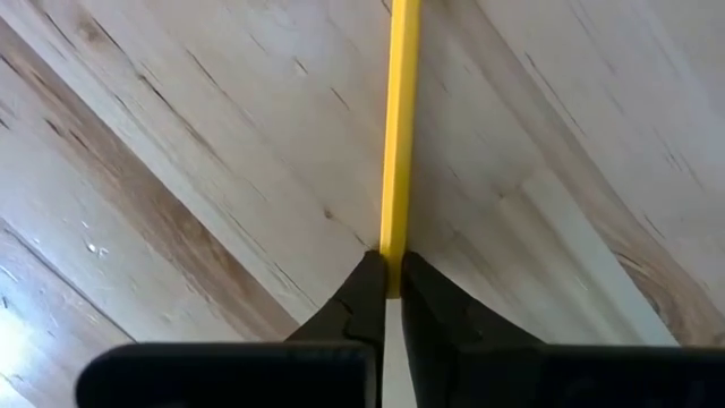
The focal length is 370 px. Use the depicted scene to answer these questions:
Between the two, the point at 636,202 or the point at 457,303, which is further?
the point at 636,202

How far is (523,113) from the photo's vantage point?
102mm

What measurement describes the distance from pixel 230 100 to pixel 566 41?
9.3 centimetres

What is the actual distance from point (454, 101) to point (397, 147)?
0.068ft

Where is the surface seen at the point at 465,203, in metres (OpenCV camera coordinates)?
(0.029, -0.001, 0.107)

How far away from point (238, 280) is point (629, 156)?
0.121 metres

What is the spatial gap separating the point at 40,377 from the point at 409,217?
132 mm

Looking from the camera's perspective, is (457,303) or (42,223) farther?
(42,223)

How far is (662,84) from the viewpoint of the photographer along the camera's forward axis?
10.0 cm

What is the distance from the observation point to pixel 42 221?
108 mm

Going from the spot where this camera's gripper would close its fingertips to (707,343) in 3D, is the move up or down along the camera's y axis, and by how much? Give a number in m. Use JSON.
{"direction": "down", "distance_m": 0.025}

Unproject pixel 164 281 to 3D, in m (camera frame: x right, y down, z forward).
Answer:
(-0.062, 0.023, 0.113)

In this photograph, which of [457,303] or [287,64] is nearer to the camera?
[457,303]

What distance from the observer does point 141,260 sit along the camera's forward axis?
0.365 ft

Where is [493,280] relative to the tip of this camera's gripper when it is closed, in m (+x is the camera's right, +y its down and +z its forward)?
(0.029, 0.003, 0.003)

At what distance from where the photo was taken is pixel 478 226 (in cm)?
10.9

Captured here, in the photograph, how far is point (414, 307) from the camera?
0.083m

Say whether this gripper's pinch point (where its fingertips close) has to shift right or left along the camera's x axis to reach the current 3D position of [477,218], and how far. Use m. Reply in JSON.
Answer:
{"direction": "right", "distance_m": 0.023}

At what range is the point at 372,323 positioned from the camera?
6.5cm

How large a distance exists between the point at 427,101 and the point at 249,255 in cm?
6.9

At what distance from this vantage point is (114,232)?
0.359 feet

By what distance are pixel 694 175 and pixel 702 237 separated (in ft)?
0.065

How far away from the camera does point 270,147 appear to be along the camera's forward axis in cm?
10.4

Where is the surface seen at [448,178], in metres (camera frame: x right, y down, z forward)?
(0.024, -0.008, 0.106)

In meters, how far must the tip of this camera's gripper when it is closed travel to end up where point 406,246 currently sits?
0.008
